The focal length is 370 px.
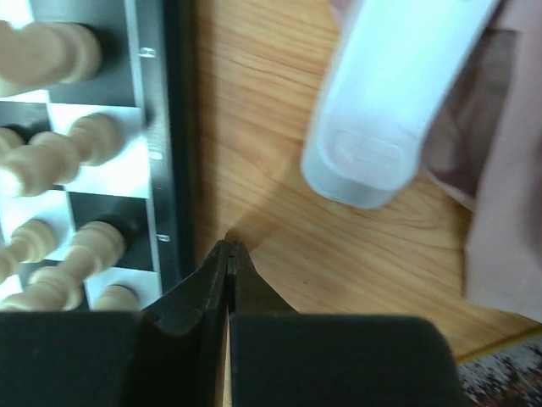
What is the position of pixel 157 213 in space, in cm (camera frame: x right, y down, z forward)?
(-4.0, 0.3, 12.7)

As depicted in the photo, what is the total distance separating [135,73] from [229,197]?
56 mm

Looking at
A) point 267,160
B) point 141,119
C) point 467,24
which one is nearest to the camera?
point 467,24

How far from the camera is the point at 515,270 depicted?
0.353ft

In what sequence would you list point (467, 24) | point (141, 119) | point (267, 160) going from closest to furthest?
point (467, 24)
point (141, 119)
point (267, 160)

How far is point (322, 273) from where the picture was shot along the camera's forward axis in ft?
0.501

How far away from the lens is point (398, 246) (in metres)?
0.144

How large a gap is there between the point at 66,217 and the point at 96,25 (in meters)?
0.069

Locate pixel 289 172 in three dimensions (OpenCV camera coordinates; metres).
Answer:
(0.006, -0.011, 0.135)

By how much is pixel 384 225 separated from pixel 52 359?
4.98 inches

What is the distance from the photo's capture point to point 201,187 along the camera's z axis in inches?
5.54

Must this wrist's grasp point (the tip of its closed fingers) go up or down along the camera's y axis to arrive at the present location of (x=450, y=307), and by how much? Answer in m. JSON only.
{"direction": "down", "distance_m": 0.024}

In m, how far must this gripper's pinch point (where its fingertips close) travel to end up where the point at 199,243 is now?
0.014

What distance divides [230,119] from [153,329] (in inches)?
3.94

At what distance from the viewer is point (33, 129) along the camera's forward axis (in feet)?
0.384

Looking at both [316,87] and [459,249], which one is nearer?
[316,87]

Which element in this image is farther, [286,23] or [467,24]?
[286,23]

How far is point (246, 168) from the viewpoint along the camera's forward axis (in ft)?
0.445

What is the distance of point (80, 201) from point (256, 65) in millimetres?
78

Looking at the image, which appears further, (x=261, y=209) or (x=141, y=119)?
(x=261, y=209)

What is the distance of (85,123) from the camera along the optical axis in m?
0.106

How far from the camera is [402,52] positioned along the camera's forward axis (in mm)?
93

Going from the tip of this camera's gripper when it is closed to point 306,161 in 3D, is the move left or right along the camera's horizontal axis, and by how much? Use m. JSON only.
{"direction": "right", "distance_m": 0.027}

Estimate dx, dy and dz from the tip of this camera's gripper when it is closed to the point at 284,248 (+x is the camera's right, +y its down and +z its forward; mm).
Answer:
(22, -1, 1)

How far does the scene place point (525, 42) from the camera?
3.25 inches

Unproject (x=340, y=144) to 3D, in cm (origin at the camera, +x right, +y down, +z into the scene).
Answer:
(1.9, -1.6, 10.1)

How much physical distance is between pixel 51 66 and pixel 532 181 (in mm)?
124
